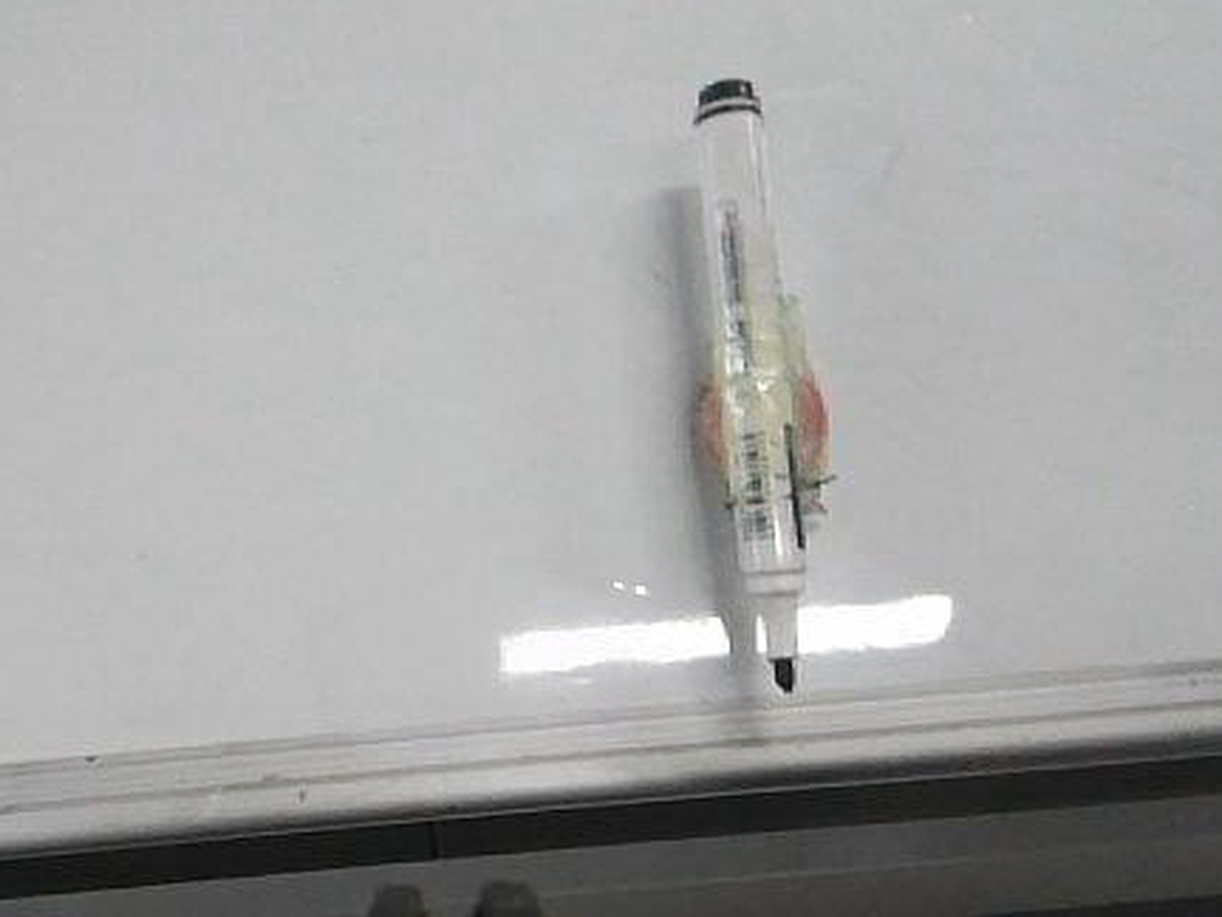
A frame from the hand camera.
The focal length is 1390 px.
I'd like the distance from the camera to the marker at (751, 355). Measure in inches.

12.1 in

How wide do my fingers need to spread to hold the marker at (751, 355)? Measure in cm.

1.8 cm

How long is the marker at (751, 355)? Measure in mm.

137 mm

